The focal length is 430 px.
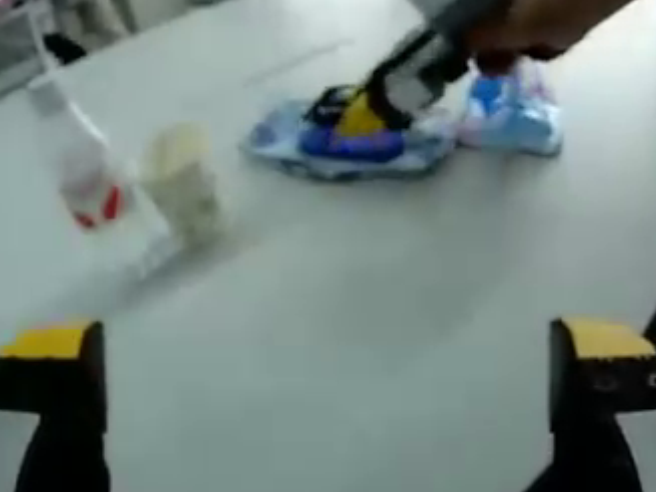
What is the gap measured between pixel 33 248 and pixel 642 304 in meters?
0.543

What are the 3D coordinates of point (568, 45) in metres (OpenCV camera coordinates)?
(0.170, -0.129, 0.237)

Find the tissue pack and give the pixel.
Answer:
(356, 145)

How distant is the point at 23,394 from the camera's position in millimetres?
76

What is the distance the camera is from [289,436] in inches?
8.97

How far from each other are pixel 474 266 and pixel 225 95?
42.7 centimetres

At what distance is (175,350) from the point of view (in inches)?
10.97

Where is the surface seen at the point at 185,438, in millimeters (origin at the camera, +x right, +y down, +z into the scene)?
(-83, 121, 231)

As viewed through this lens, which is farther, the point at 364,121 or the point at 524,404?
the point at 364,121

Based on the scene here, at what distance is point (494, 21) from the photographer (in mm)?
236

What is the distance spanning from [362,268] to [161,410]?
0.562ft

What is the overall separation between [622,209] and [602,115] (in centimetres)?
15.4

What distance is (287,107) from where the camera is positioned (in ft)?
1.493

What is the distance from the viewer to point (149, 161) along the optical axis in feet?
1.005

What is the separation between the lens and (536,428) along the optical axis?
20.1 cm

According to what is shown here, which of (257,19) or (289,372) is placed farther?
(257,19)

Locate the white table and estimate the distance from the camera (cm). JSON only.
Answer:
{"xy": [325, 334], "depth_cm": 27.4}

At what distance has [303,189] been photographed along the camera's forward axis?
0.382 metres

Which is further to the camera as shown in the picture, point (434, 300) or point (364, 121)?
point (364, 121)

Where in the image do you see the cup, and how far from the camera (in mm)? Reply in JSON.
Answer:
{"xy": [185, 183], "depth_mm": 299}
